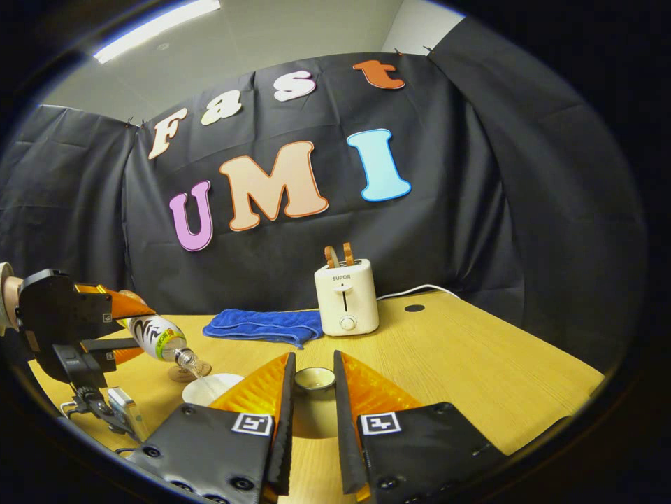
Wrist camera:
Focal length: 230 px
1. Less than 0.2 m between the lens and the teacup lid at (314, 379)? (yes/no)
yes
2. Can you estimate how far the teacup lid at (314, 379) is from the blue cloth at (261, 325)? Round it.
about 0.45 m
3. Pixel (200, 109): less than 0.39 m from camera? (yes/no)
no
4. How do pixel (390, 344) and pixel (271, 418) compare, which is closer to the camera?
pixel (271, 418)
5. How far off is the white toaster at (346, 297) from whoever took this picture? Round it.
about 0.46 m
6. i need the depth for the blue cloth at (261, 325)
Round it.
about 0.51 m
